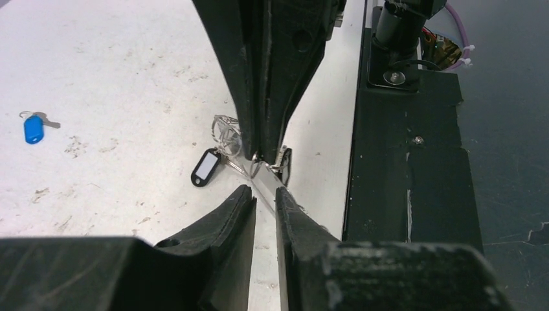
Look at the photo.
Which direction and how far sideways to align the fingertips with the black tag near (202, 173)?
Answer: Left by 0.078 metres
how far do I still have to push forward to be even with the black tag near (202, 173)
Answer: 0.112 metres
So is the blue key left of the fingers, or right of them?
Answer: Left
